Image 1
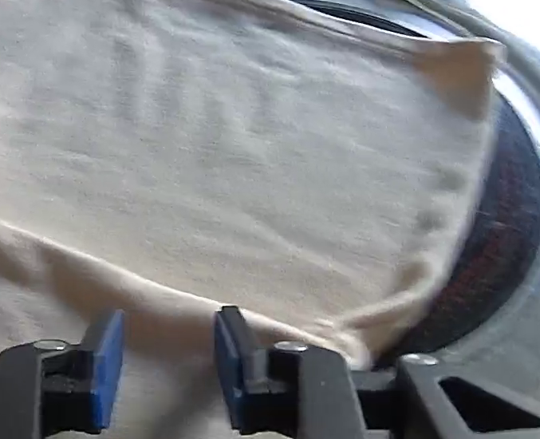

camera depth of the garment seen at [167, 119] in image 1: 257 mm
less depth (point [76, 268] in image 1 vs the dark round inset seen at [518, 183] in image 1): Point [76, 268] in image 1
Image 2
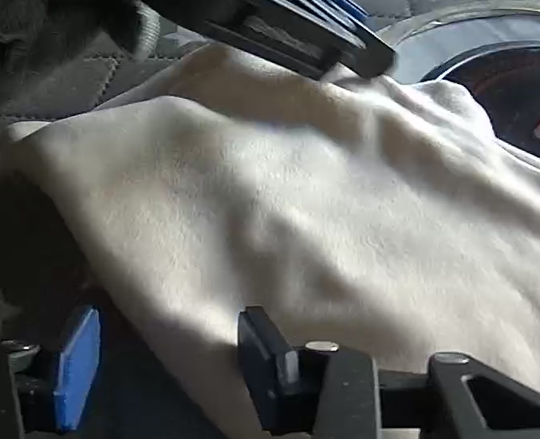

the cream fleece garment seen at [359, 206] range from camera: 203 mm
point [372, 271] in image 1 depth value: 211 mm
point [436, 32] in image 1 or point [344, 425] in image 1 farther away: Point [436, 32] in image 1
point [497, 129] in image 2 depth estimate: 272 mm
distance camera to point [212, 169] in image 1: 239 mm
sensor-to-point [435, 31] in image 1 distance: 321 mm
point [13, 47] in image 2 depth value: 175 mm
